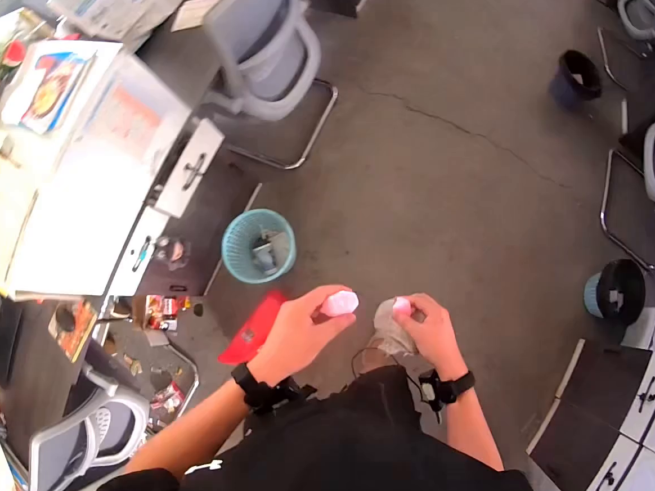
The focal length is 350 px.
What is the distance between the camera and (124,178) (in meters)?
0.750

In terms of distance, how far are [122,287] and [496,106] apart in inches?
73.10

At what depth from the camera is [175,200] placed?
932 mm

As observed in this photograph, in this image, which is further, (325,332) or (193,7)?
(193,7)

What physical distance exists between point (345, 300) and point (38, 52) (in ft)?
3.503

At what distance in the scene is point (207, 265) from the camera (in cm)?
131.2

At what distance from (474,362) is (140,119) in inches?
66.97

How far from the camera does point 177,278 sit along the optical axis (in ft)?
3.765

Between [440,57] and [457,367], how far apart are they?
5.410 feet

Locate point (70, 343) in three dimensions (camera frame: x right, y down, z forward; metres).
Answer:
(-0.781, 0.306, 0.818)

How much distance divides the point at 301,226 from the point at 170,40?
991 mm

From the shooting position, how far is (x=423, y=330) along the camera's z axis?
522 mm

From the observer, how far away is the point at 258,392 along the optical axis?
15.48 inches

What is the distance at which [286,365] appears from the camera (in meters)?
0.408

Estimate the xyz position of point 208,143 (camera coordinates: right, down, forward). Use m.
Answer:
(-0.342, -0.304, 0.941)

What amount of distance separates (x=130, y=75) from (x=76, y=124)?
6.63 inches

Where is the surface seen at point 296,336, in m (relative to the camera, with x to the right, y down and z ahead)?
(-0.037, 0.113, 0.419)

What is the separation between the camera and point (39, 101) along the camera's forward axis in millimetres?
544

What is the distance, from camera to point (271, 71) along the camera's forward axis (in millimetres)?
1073
